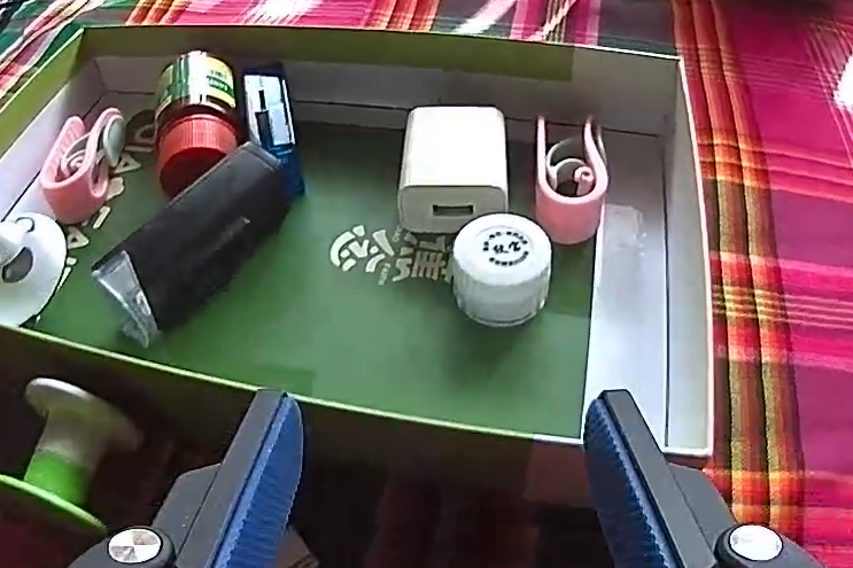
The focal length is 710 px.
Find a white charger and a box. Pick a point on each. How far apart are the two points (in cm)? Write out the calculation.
White charger: pixel (456, 178), depth ≈ 20.8 cm
Box: pixel (393, 374), depth ≈ 18.7 cm
Offset in the image plane ≈ 5.7 cm
Depth offset = 20.8 − 18.7 = 2.1 cm
Straight-line distance = √(offset in the image plane² + depth offset²) = √(5.7² + 2.1²) = 6.1 cm
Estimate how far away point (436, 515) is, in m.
0.16
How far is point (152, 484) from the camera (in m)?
0.17
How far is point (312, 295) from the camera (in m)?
0.21
